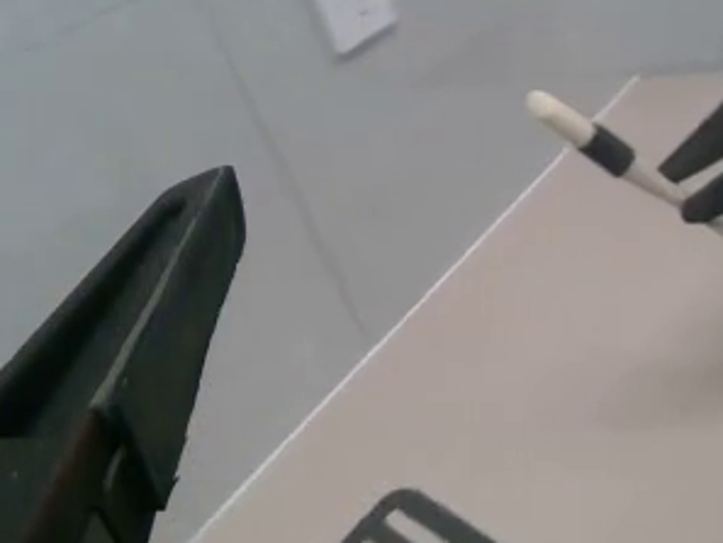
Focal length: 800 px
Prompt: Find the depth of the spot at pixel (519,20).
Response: 97.1 cm.

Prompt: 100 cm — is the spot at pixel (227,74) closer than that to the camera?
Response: yes

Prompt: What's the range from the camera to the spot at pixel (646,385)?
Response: The depth is 63.7 cm.

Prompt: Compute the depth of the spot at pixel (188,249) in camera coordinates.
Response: The spot at pixel (188,249) sits about 10.8 cm away.

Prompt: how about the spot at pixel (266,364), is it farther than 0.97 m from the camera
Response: no

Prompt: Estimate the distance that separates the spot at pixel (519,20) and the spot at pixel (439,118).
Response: It comes to 20.1 cm.

